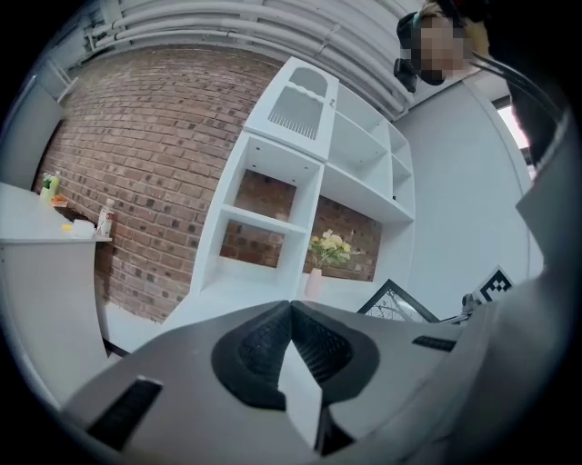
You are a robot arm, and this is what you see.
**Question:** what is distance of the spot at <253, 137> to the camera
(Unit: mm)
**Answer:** Around 369 millimeters.

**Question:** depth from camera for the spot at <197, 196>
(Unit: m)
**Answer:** It's roughly 0.577 meters from the lens.

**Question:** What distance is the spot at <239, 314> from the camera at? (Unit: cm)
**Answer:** Close to 7.7 centimeters.

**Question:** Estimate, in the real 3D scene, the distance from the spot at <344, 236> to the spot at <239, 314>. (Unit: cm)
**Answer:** About 87.0 centimeters, straight-line.

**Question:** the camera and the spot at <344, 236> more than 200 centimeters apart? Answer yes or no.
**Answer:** no

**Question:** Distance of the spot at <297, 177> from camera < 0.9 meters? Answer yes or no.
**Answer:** yes

